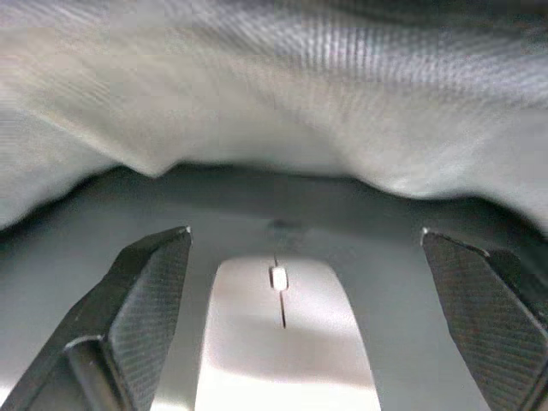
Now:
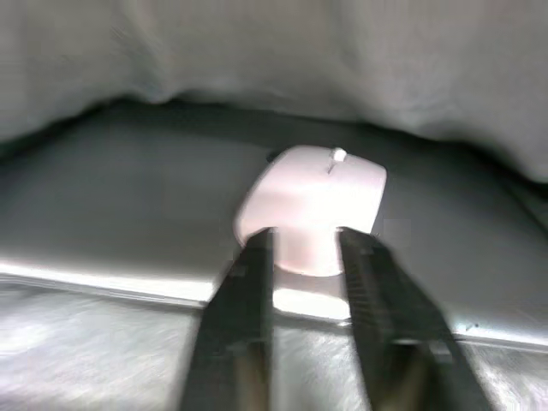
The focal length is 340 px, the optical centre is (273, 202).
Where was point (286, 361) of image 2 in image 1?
out of view
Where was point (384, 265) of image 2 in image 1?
on the gripper
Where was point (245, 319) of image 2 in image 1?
on the gripper
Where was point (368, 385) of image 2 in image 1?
on the gripper
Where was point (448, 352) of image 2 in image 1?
on the gripper
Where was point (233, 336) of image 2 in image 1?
on the gripper
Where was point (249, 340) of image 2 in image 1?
on the gripper
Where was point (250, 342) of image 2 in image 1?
on the gripper
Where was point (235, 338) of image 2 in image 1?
on the gripper
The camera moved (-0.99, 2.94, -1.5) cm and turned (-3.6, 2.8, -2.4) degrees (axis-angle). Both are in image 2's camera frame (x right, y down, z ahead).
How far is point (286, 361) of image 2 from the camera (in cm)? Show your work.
Same point in image 1: out of view, so can't triangulate
Depth by eye: about 10.7 cm
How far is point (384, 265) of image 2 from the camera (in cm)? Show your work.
Same point in image 1: it moves with the camera, so can't triangulate
Depth by eye: about 7.7 cm
